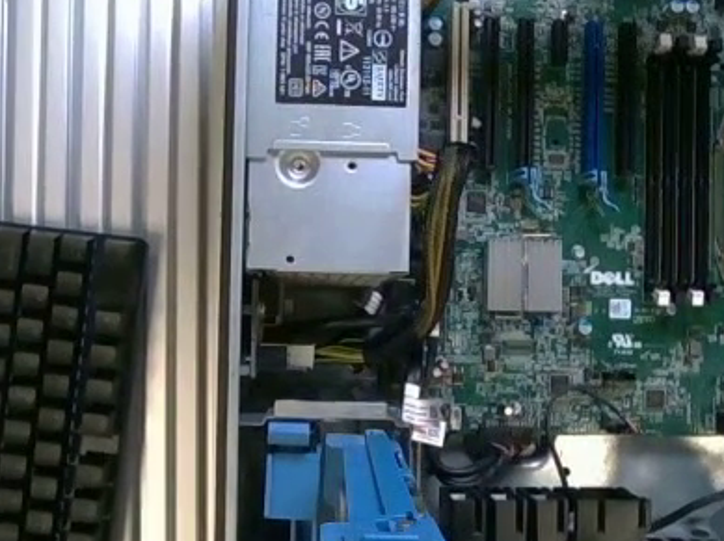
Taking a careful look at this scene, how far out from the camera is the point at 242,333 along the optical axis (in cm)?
29.5

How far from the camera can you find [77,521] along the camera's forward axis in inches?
15.62

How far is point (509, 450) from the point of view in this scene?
432 millimetres

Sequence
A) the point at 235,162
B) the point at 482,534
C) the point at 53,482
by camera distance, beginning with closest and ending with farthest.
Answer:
1. the point at 235,162
2. the point at 482,534
3. the point at 53,482

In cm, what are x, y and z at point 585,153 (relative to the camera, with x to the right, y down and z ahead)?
(13.0, -6.8, 43.7)

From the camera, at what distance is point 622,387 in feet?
1.44

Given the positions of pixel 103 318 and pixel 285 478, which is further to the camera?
pixel 103 318

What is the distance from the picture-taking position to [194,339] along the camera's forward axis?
0.44 metres

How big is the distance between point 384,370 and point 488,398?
96 mm

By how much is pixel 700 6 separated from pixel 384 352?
0.29 metres

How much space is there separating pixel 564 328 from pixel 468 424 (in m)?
0.08

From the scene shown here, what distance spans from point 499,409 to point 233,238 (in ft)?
0.73

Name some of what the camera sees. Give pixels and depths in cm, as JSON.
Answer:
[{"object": "black keyboard", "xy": [2, 471], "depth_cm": 39.4}]

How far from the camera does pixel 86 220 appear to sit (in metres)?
0.44

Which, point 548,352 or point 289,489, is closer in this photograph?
point 289,489

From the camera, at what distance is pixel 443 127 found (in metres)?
0.43

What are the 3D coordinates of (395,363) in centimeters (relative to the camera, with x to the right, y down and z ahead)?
(1.7, 4.7, 36.5)

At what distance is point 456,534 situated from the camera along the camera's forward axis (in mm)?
353
